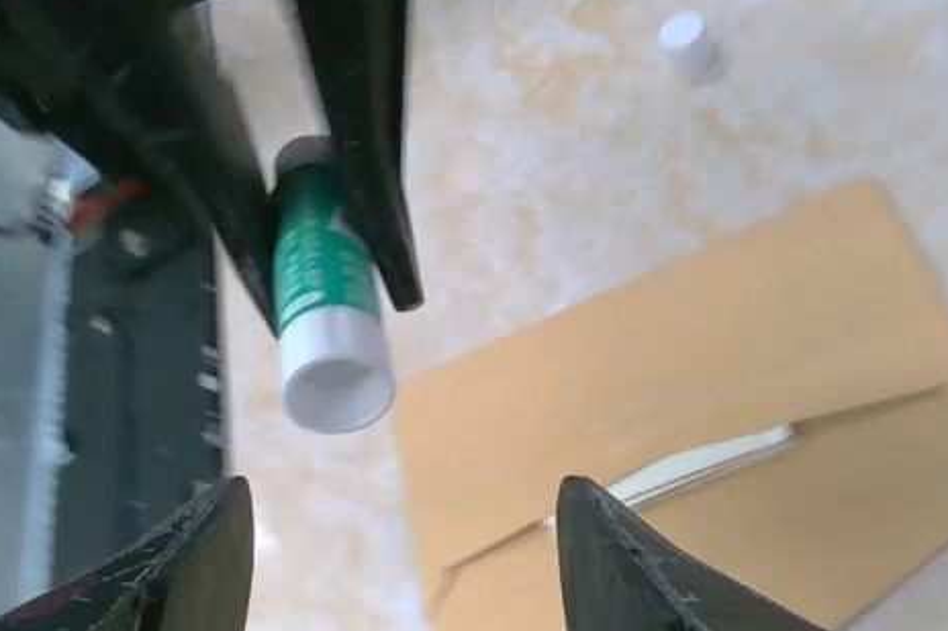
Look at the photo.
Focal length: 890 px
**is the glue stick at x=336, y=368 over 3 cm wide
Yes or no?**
No

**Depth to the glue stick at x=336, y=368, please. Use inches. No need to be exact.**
From the lens, the glue stick at x=336, y=368 is about 6 in away.

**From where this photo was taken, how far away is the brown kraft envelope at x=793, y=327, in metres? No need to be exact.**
Along the camera's viewing axis, the brown kraft envelope at x=793, y=327 is 0.33 m out.

